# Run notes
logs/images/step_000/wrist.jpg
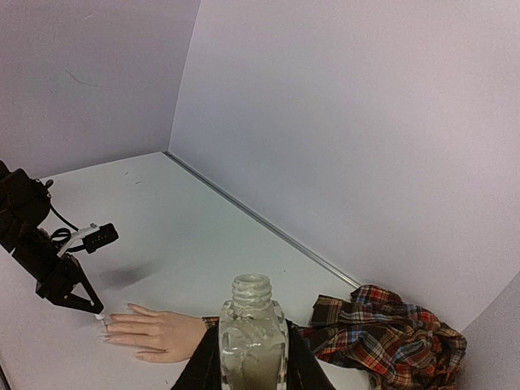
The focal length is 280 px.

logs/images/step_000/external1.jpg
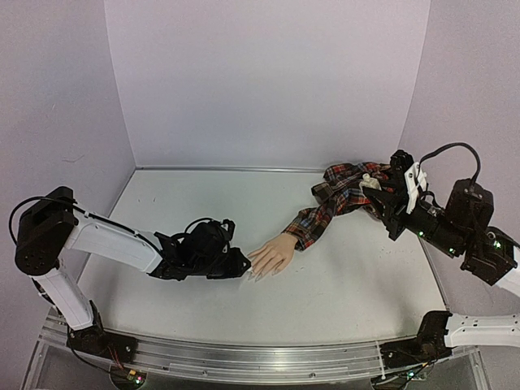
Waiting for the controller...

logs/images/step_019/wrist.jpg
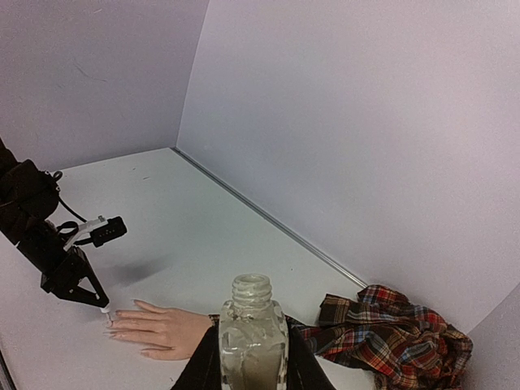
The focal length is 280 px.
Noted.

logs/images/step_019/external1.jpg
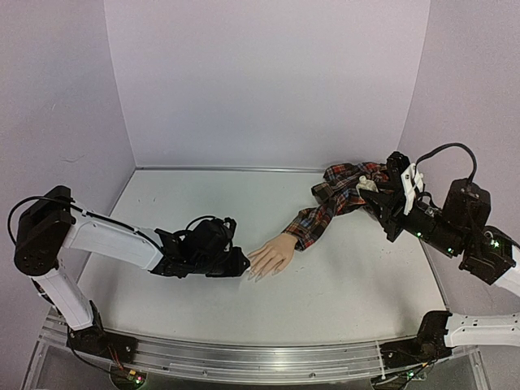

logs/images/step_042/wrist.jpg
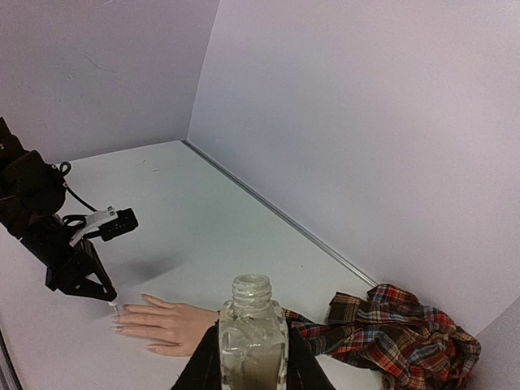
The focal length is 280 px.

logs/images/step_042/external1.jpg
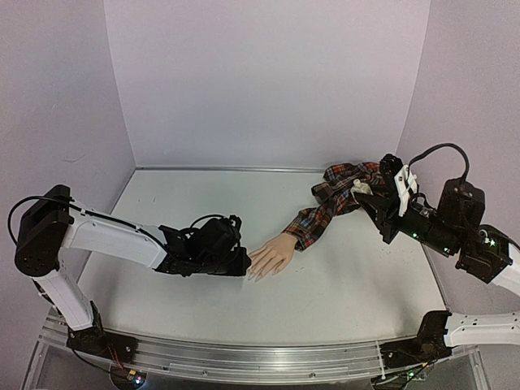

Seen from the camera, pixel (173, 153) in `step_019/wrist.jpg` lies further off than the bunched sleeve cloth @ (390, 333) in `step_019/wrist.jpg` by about 55.0 centimeters.
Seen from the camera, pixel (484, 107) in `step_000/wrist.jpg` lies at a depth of 41.9 centimeters.
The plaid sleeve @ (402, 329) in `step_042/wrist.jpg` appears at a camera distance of 41.6 centimeters.
